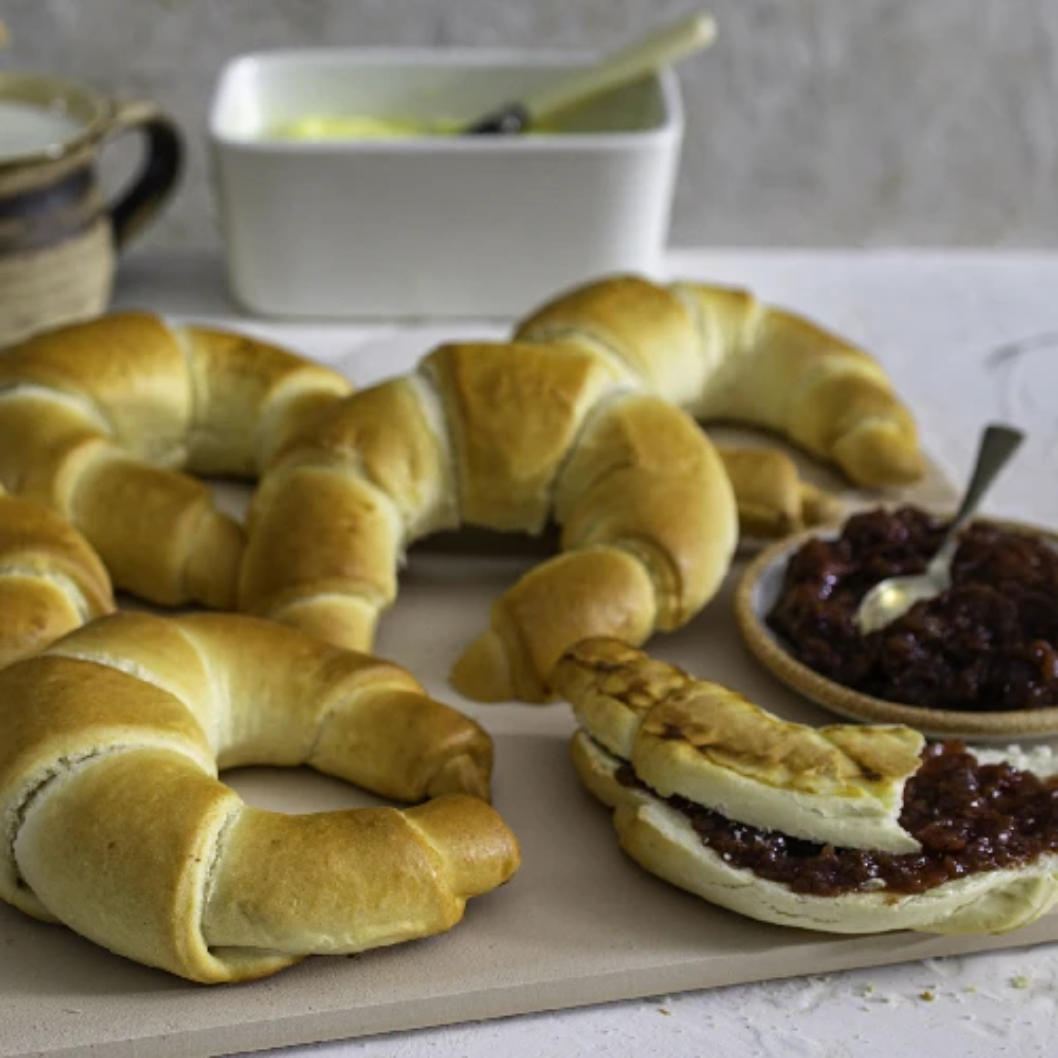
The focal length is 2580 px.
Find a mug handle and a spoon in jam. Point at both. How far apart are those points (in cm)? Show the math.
Mug handle: at (151, 168), depth ≈ 97.7 cm
Spoon in jam: at (940, 563), depth ≈ 74.7 cm
Difference across the image ≈ 30.1 cm
Depth difference = 97.7 - 74.7 = 23.0 cm
Total distance = sqrt(difference across the image^2 + depth difference^2) = sqrt(30.1^2 + 23.0^2) = 37.9 cm
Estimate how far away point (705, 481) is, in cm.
75.9
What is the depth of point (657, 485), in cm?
75.1
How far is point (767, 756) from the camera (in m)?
0.643
